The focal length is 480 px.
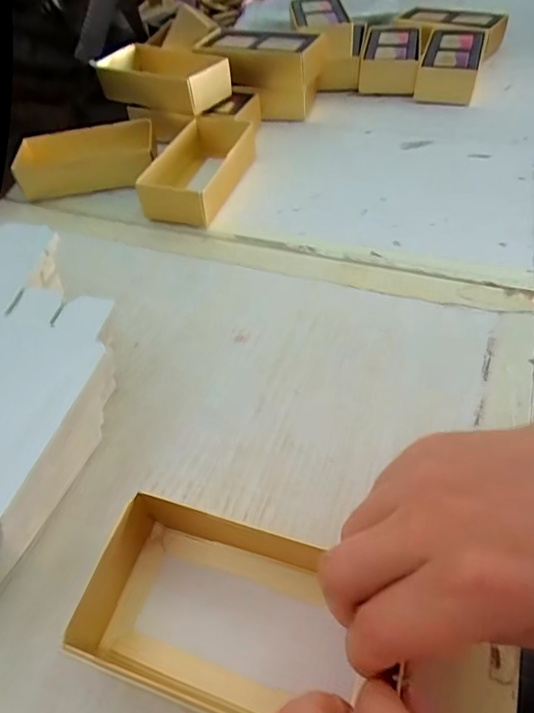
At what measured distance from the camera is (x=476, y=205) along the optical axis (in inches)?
14.40

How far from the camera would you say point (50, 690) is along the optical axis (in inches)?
7.16

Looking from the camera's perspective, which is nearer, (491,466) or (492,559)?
(492,559)

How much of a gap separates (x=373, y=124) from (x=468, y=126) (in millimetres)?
85

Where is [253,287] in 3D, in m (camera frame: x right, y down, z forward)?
(-0.009, -0.046, 0.318)

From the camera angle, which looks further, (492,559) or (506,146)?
(506,146)

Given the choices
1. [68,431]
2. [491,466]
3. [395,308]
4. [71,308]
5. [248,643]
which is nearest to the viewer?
[491,466]

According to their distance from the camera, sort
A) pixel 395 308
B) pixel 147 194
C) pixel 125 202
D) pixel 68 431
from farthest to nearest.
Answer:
1. pixel 125 202
2. pixel 147 194
3. pixel 395 308
4. pixel 68 431

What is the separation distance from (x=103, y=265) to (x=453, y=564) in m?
0.29

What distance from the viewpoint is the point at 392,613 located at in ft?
0.46

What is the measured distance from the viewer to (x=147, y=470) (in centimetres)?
23.7

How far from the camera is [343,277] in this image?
319mm

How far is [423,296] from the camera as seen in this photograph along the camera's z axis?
0.985 feet

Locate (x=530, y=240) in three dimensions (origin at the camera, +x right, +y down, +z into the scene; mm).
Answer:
(185, -81, 334)

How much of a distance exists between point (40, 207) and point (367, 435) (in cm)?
33.7

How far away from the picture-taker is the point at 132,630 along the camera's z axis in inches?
7.39

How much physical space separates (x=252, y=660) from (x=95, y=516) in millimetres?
97

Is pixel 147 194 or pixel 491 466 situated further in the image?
pixel 147 194

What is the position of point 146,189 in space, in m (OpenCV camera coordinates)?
(-0.089, -0.124, 0.352)

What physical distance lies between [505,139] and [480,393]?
0.29m

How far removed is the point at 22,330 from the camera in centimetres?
25.8

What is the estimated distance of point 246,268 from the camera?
333mm

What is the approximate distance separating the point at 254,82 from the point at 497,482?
1.475 feet
